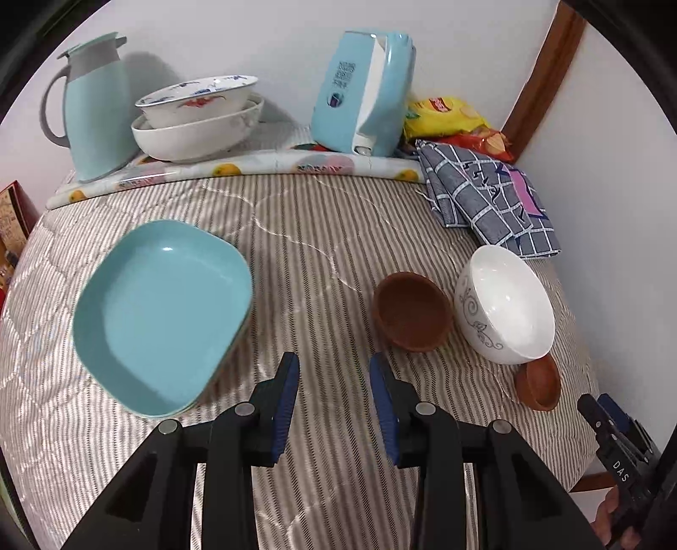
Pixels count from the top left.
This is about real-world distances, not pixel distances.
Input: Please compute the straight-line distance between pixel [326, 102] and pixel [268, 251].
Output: 245 mm
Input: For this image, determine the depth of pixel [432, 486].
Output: The camera is 47 mm from pixel [432, 486].
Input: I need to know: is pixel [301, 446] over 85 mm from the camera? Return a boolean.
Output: True
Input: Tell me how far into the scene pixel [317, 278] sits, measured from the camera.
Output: Pixel [317, 278] sits about 238 mm away.
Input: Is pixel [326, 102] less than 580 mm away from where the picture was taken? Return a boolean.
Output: True
